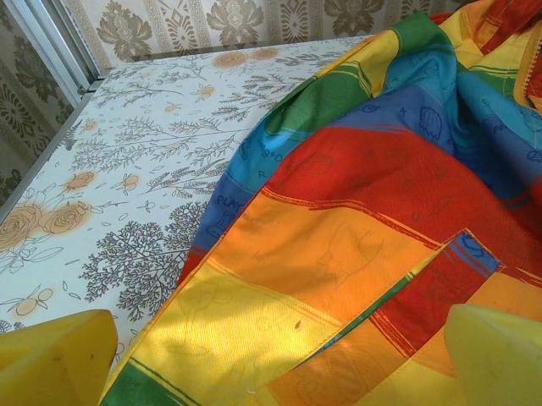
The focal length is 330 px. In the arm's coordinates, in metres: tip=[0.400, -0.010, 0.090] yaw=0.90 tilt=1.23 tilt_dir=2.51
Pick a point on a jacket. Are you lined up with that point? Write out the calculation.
Jacket: pixel (364, 220)
Going straight down, the gripper lands at: (296, 384)
Gap right in the picture ≈ 0.040 m
Gap up in the picture ≈ 0.074 m
Picture right, in the arm's axes = (cos(yaw), sin(yaw)) = (cos(0.90), sin(0.90)) = (0.622, 0.783)
Picture up, in the arm's axes = (-sin(yaw), cos(yaw)) = (-0.783, 0.622)
Move = gap right · picture right + gap up · picture up = 0.040 · (0.622, 0.783) + 0.074 · (-0.783, 0.622) = (-0.033, 0.077) m
Goal = tip + move = (0.400, -0.010) + (-0.033, 0.077) = (0.367, 0.067) m
Length of the move = √((-0.033)² + 0.077²) = 0.084 m
Lined up (within 0.02 m)? 0.084 ≥ 0.02, so no
